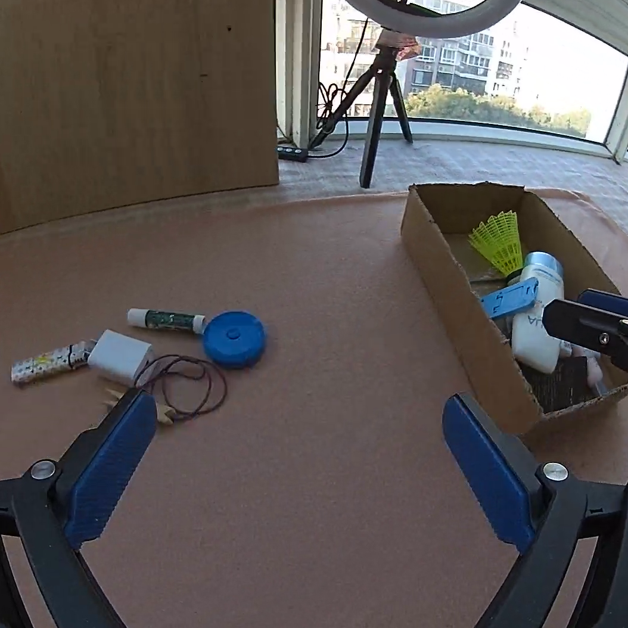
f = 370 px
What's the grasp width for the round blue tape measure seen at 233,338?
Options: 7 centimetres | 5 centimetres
5 centimetres
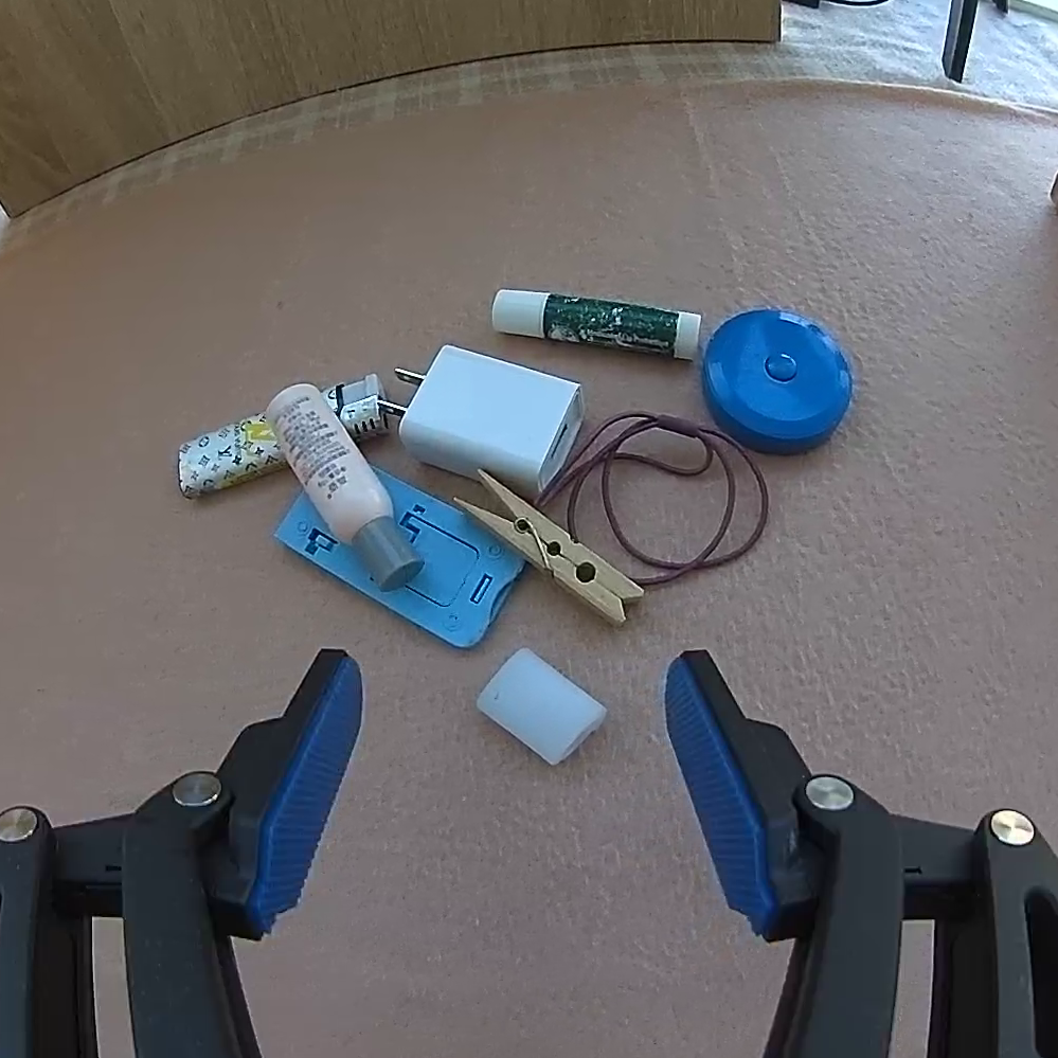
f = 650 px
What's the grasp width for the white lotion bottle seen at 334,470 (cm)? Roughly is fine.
2 centimetres
